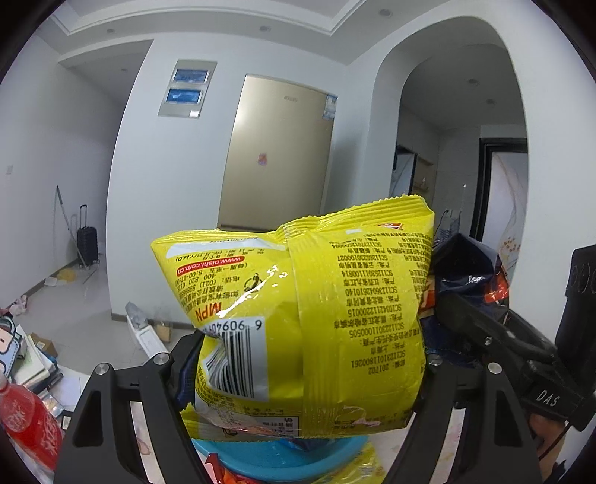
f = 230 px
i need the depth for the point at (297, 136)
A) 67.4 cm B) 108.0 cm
B
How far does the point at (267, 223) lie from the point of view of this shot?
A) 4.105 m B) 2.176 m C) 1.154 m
C
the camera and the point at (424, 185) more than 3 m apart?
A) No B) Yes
A
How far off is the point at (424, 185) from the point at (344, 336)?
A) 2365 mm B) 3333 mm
A
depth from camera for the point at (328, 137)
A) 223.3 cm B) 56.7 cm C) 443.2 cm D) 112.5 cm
D
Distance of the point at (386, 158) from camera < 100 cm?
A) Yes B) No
B
